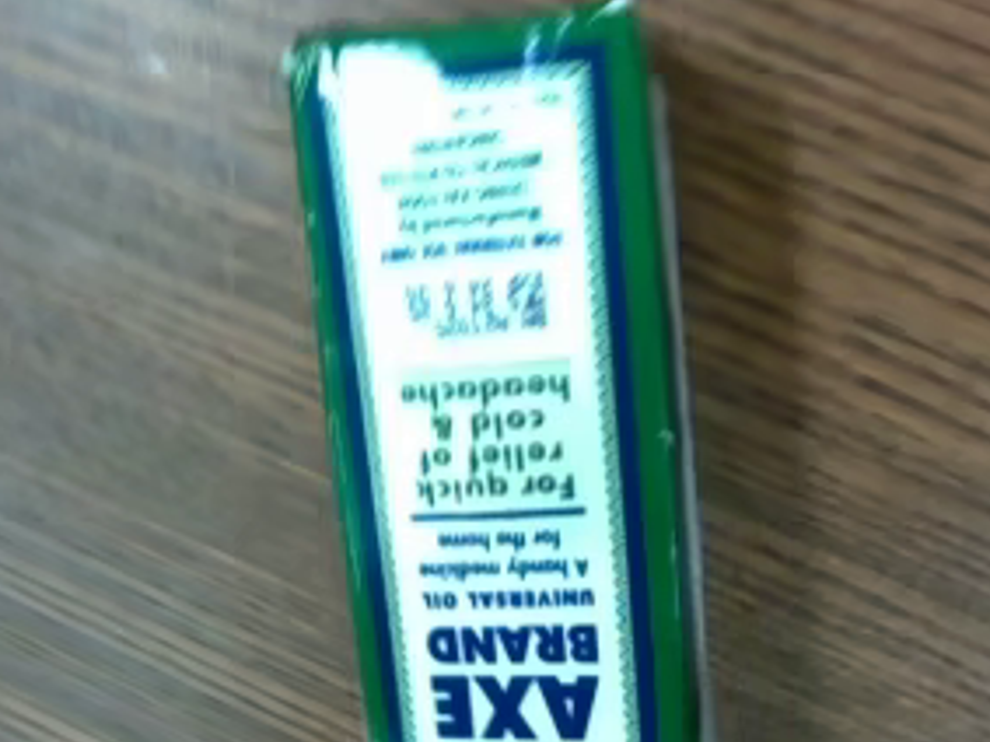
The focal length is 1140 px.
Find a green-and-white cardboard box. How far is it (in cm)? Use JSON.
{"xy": [477, 127], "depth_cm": 9.7}
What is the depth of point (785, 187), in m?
0.12
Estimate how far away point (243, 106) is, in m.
0.13
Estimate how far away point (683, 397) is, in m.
0.12
